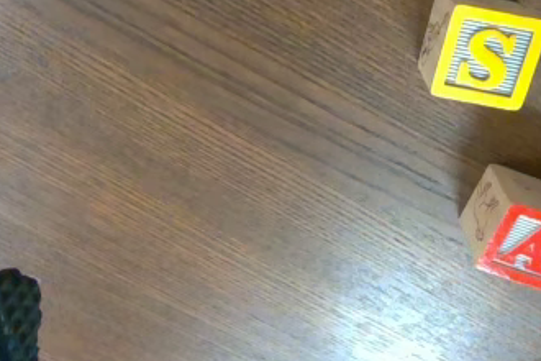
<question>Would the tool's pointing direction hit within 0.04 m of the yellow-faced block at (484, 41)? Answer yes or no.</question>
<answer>no</answer>
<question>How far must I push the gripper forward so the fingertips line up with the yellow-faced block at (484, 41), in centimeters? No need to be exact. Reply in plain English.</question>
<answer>Moving straight along its axis, the tool tip reaches the level of the yellow-faced block at (484, 41) after 9 cm.</answer>
